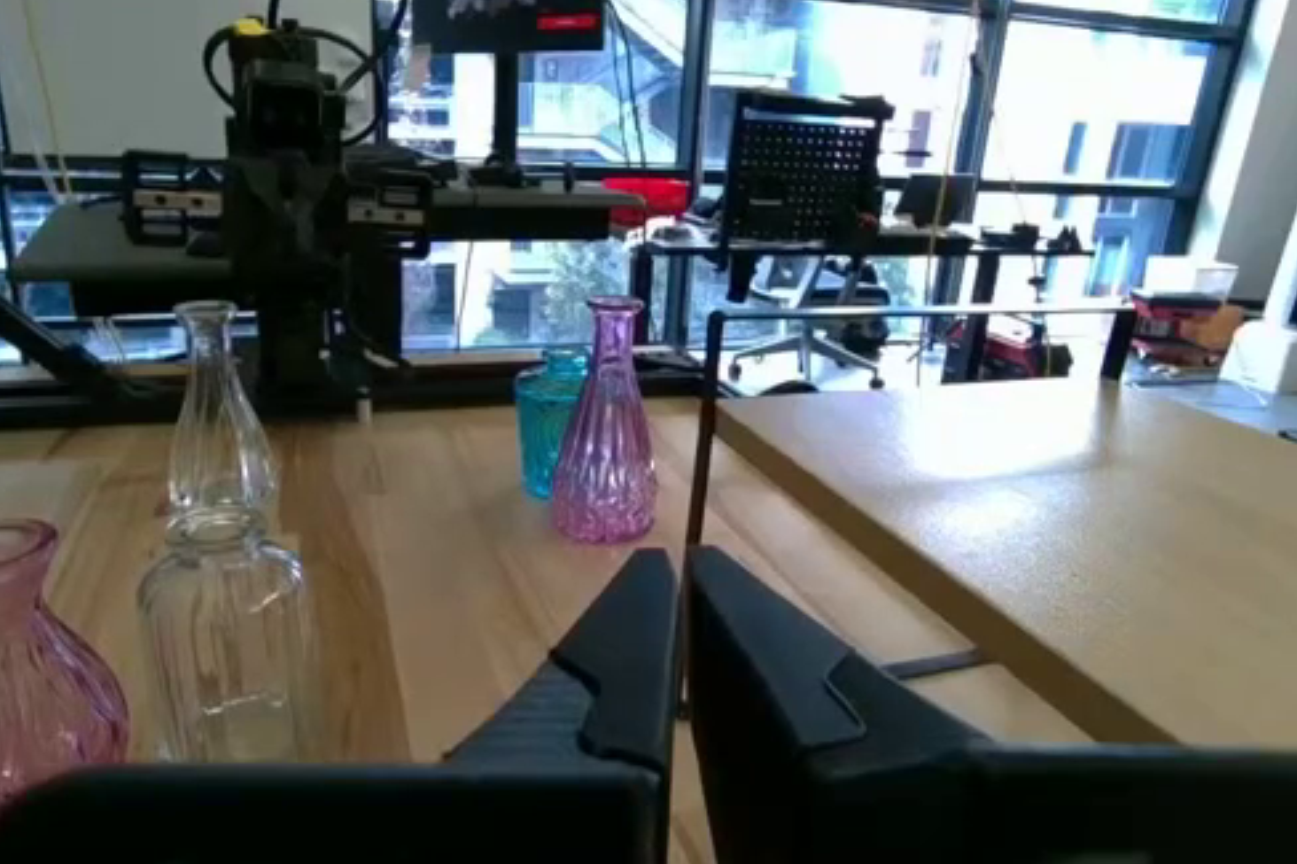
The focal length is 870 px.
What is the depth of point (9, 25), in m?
2.720
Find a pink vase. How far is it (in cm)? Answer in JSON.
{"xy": [607, 469], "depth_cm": 52.5}
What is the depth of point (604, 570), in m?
0.502
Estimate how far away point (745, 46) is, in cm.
366.6
